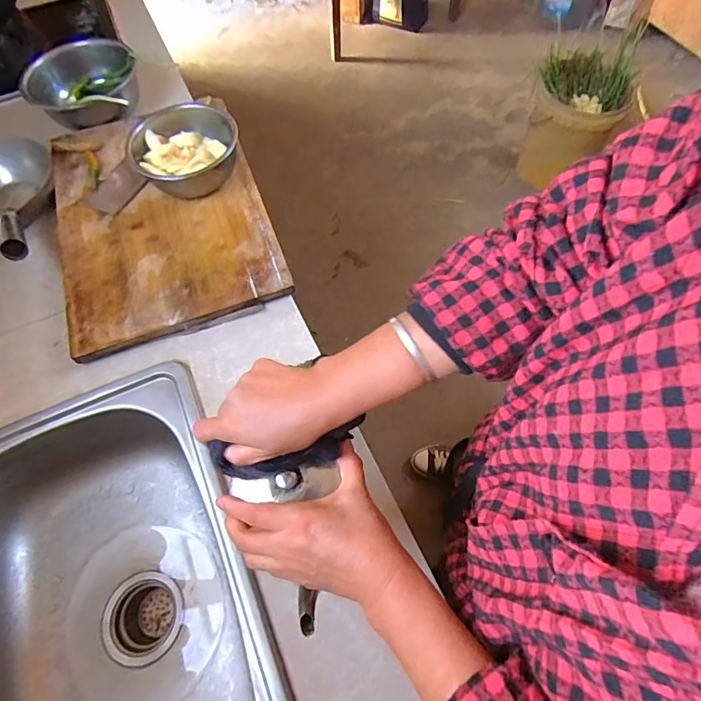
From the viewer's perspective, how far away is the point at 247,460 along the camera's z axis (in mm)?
370

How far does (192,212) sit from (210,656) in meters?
0.627

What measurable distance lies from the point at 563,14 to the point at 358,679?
2.604 metres

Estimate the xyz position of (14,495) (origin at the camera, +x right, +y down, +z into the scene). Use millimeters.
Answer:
(-452, 194, 602)

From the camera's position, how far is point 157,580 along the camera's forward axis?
63.5cm

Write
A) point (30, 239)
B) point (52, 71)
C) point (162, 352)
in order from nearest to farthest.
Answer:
1. point (162, 352)
2. point (30, 239)
3. point (52, 71)

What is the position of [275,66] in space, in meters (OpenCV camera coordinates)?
(-0.342, -1.292, 1.981)

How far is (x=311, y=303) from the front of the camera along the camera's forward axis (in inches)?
52.82

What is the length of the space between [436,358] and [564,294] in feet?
0.324

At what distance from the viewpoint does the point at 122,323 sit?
608 millimetres

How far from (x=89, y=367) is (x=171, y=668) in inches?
16.16

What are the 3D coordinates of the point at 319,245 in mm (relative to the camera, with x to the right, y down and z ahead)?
(-111, -375, 1562)

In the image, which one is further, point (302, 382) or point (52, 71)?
point (52, 71)

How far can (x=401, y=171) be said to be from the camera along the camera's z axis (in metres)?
1.742

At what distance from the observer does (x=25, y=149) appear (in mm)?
719

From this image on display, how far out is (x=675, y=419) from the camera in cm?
18.8

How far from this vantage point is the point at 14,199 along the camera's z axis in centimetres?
74.7

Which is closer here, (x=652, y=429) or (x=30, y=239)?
(x=652, y=429)

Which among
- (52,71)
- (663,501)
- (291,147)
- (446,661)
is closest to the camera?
(663,501)

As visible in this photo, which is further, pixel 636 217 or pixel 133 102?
pixel 133 102

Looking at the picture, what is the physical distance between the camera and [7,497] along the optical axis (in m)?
0.596

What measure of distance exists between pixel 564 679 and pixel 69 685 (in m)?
0.659
